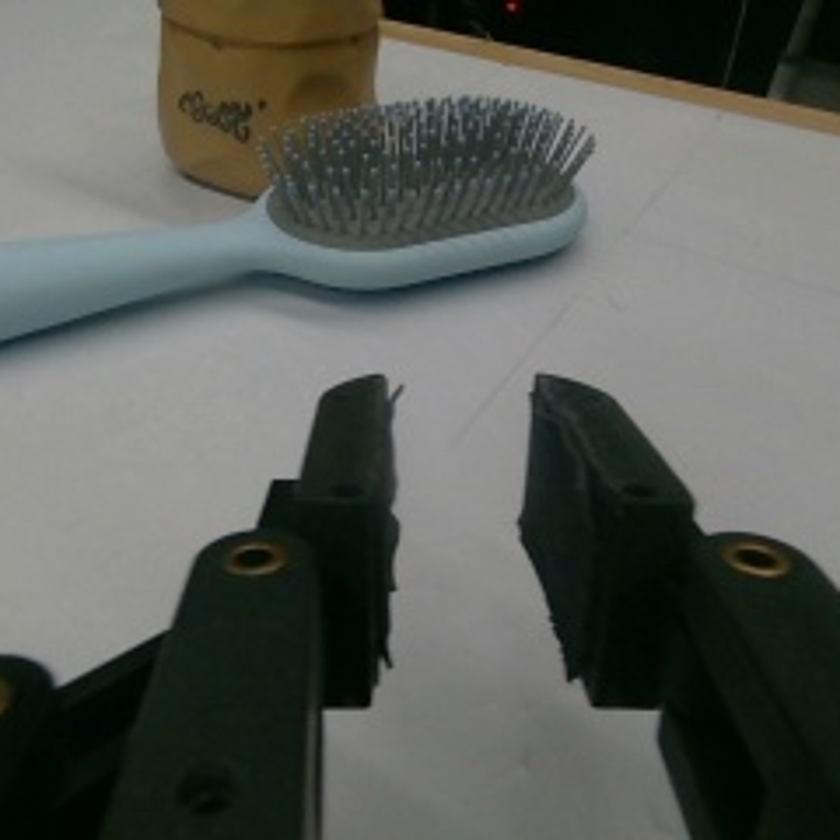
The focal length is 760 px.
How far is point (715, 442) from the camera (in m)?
0.197
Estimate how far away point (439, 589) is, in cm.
16.1
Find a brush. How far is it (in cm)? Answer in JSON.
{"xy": [421, 190], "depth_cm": 23.3}
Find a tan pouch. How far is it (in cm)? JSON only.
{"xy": [267, 61], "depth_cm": 25.1}
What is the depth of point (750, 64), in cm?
145.3
